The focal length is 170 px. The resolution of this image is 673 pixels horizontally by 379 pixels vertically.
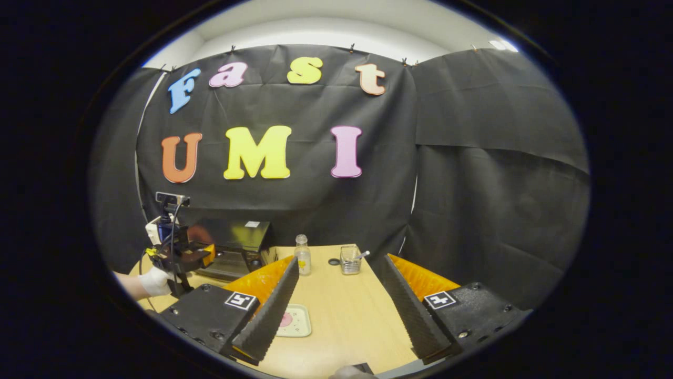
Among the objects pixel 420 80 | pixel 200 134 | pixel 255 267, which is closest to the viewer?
pixel 255 267

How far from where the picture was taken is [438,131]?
0.718 m

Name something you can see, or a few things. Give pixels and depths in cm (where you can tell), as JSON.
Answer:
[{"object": "small pale tray", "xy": [295, 322]}, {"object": "bottle", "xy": [302, 255], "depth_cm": 53.3}, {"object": "wooden table", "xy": [347, 316], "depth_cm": 36.2}]

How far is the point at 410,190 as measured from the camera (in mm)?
920

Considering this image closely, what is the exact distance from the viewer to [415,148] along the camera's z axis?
2.889 ft

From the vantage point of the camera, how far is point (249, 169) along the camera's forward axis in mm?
737

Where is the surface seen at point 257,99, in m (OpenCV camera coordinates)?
(-0.416, -0.561, 0.683)

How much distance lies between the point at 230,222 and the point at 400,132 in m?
0.993

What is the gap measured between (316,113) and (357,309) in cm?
94.3

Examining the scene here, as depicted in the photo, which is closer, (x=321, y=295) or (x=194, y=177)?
(x=321, y=295)

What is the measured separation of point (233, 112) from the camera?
0.666 meters

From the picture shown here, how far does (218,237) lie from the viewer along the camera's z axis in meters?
0.447

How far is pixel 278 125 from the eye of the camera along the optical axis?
73.6 cm

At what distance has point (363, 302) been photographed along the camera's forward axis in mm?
420

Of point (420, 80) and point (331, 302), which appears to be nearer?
point (331, 302)

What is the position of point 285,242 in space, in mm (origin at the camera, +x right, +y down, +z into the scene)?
(-265, 288, 822)

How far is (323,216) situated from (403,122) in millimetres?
750

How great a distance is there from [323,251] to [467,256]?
26.84 inches
